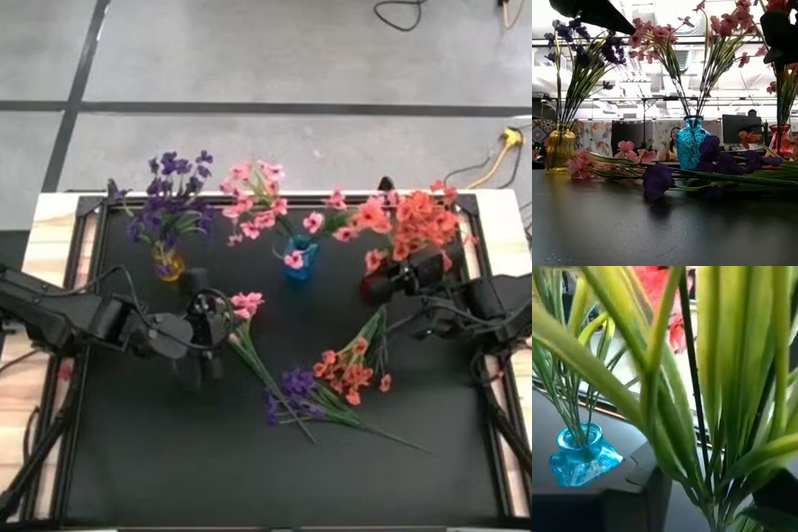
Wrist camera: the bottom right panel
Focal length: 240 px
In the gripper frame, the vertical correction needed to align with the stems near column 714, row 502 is 0.8 centimeters down.
